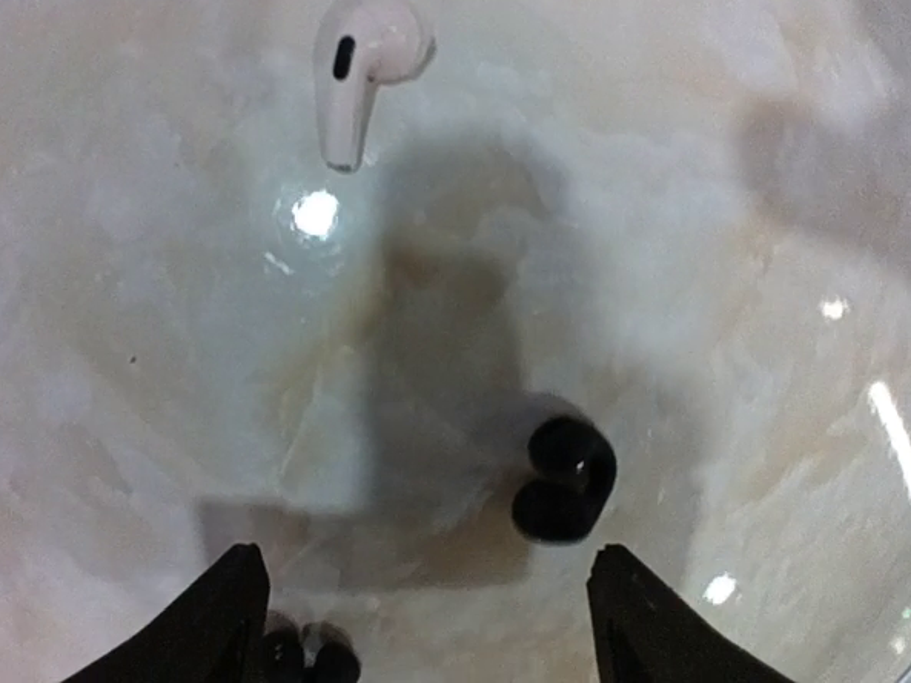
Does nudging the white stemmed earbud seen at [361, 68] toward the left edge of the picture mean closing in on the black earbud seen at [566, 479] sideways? no
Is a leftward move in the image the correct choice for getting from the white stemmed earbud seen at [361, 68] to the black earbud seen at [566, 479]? no
